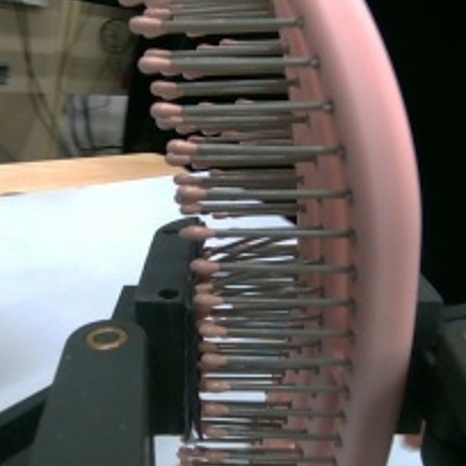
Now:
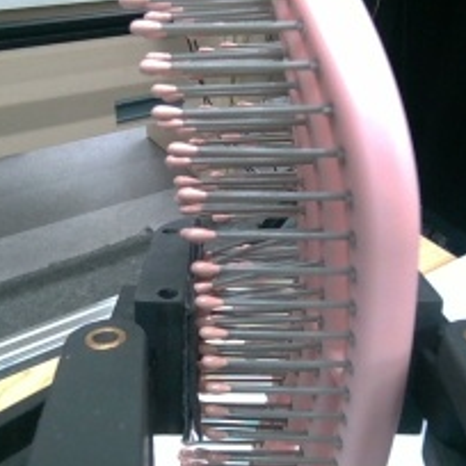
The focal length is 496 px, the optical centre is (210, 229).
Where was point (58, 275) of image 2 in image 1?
out of view
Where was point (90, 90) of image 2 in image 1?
out of view
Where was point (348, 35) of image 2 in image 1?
moved
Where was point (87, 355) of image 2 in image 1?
on the gripper
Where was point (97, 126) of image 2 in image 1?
out of view
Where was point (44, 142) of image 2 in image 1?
out of view
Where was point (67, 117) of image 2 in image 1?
out of view
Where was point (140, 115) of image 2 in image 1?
out of view
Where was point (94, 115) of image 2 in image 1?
out of view
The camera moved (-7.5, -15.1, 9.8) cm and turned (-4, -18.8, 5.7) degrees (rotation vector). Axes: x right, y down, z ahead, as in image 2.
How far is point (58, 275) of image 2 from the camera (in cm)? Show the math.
In image 1: out of view, so can't triangulate
Estimated depth ≈ 138.9 cm
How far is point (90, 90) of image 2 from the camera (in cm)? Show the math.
In image 1: out of view, so can't triangulate
Estimated depth ≈ 130.4 cm
